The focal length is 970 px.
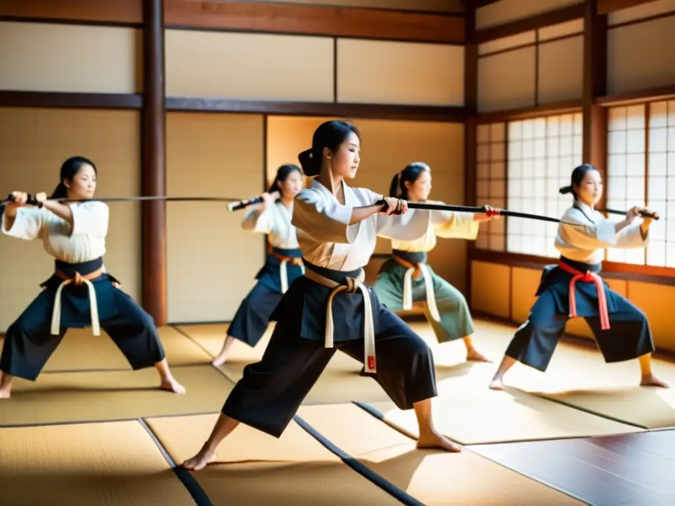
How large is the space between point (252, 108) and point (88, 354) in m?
2.34

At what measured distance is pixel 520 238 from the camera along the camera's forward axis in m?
7.50

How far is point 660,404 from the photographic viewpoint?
14.6 ft

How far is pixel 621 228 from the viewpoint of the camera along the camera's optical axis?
471 centimetres

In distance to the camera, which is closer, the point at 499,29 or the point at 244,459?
the point at 244,459

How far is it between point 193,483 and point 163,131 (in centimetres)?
428

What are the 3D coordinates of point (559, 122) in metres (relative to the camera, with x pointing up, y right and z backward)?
(0.94, 1.61, -6.99)

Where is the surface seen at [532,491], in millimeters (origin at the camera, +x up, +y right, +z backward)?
(-768, 628, -3111)

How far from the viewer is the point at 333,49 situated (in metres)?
7.48

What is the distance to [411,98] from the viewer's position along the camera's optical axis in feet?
25.4

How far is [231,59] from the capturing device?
725 cm

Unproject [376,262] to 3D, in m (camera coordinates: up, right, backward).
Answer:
(-0.08, 0.32, -7.76)

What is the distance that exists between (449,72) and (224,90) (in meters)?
1.88

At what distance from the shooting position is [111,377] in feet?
16.9

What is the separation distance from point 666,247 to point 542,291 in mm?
1510

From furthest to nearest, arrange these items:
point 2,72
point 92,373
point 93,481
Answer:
point 2,72 > point 92,373 > point 93,481

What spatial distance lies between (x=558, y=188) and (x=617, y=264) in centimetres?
90

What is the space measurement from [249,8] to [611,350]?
12.7 feet

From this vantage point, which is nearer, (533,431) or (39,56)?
(533,431)

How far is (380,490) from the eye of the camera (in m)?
3.13

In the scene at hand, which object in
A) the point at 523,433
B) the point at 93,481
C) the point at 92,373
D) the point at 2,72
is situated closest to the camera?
the point at 93,481

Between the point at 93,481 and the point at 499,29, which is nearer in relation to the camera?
the point at 93,481

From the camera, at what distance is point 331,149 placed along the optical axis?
340 cm
